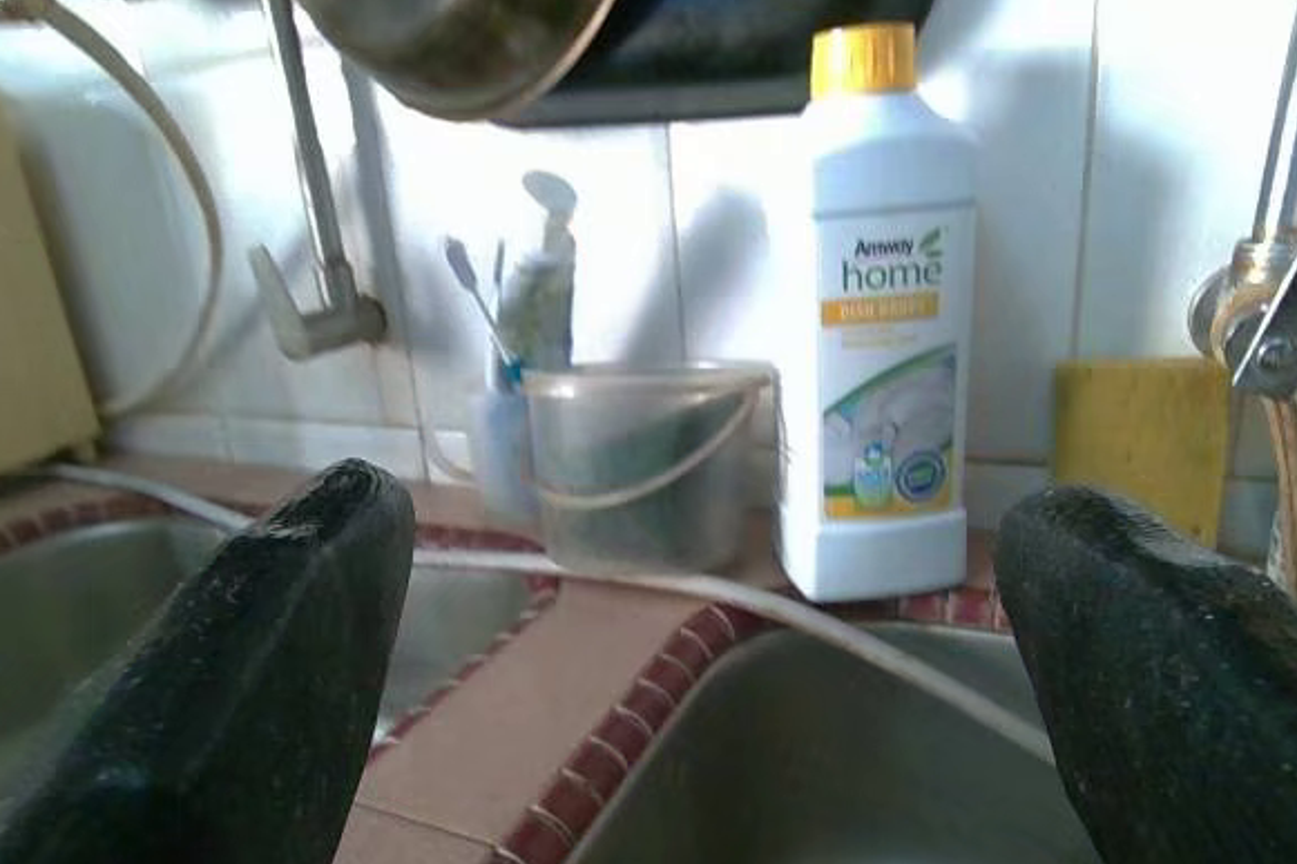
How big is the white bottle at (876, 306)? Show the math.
Physical size ≈ 22.6 cm
Endpoints: (868, 596), (885, 23)
Apparent size = √((885 − 868)² + (596 − 23)²) = 573 px
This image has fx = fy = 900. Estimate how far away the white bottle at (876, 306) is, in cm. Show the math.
Distance from the camera = focal length × physical size / apparent size = 900 × 22.6 / 573 = 35.5 cm
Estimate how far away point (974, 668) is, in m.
0.38
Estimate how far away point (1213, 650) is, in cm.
6.5
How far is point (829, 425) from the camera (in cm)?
36.1
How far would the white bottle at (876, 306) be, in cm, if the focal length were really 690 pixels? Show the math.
Distance from the camera = focal length × physical size / apparent size = 690 × 22.6 / 573 = 27.2 cm
